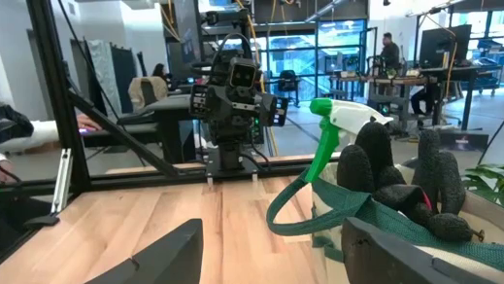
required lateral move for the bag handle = right
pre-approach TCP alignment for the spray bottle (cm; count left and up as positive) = [-7.7, +0.9]
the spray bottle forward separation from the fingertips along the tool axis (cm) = 18.2
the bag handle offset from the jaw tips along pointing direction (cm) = 13.1
